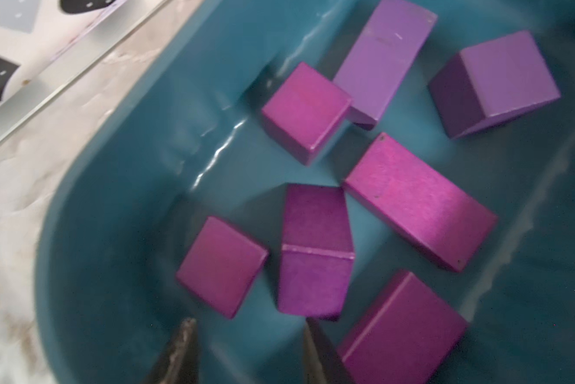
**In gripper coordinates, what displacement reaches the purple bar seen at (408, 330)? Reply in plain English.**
You'd move 6.8 cm to the right, 2.9 cm down and 2.1 cm forward.

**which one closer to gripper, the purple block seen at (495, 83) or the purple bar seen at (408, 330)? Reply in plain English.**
The purple bar is the closer one.

